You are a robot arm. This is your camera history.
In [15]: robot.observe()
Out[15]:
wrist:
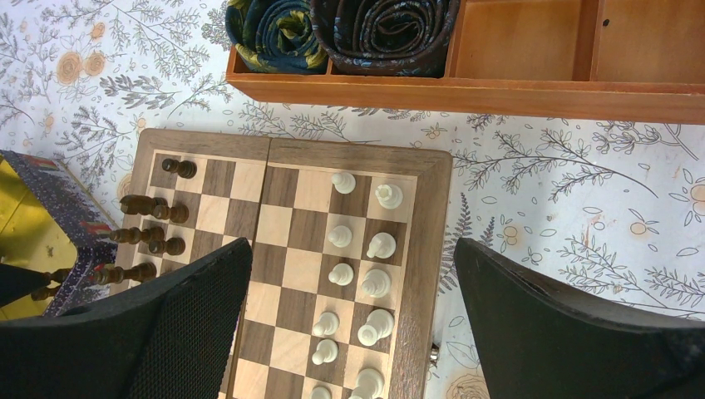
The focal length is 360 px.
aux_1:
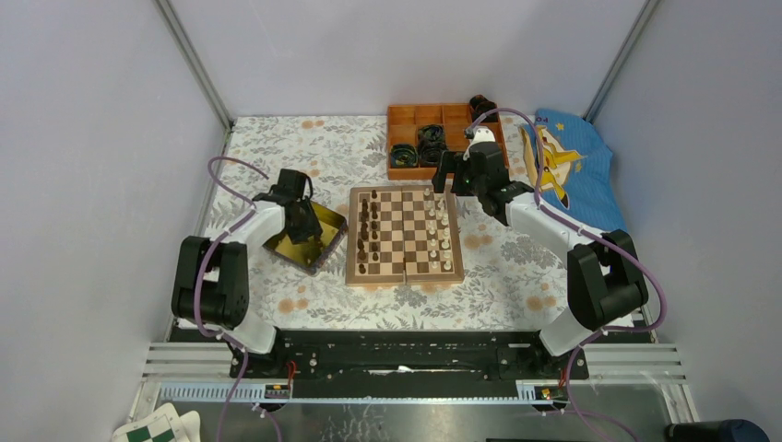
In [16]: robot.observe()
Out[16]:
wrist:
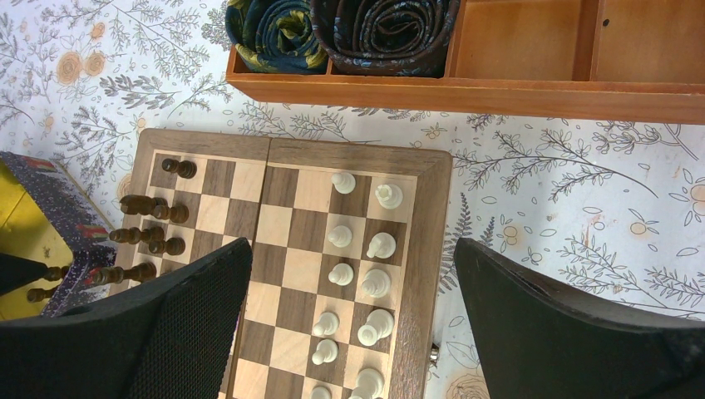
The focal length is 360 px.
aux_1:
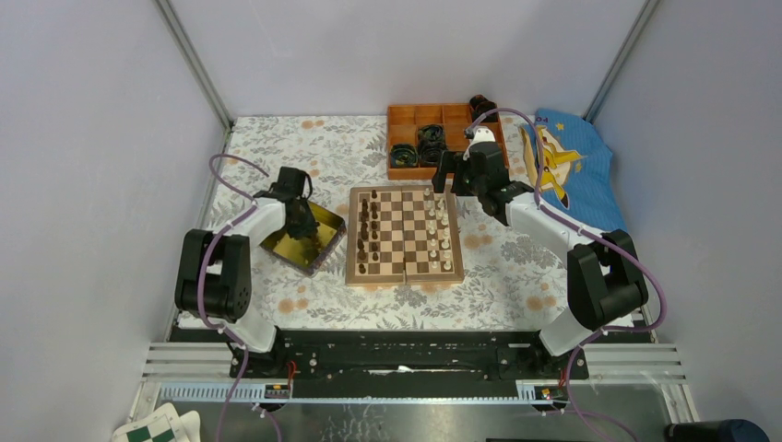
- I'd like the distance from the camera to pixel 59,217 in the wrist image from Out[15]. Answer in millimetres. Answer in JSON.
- {"answer_mm": 318}
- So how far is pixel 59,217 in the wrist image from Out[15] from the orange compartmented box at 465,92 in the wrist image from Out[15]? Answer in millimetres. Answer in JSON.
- {"answer_mm": 358}
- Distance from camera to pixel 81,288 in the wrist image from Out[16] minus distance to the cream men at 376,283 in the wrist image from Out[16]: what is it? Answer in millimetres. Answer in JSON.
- {"answer_mm": 69}
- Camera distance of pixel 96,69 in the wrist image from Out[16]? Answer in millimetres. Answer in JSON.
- {"answer_mm": 395}
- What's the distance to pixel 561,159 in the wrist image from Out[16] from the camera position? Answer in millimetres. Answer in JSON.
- {"answer_mm": 251}
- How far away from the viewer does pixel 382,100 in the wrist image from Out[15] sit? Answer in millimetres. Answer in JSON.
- {"answer_mm": 275}
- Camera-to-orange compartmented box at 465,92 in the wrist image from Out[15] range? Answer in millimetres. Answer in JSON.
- {"answer_mm": 238}
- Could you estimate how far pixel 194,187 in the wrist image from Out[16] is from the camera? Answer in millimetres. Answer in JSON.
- {"answer_mm": 309}
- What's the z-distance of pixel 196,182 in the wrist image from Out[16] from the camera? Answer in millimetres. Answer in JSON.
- {"answer_mm": 309}
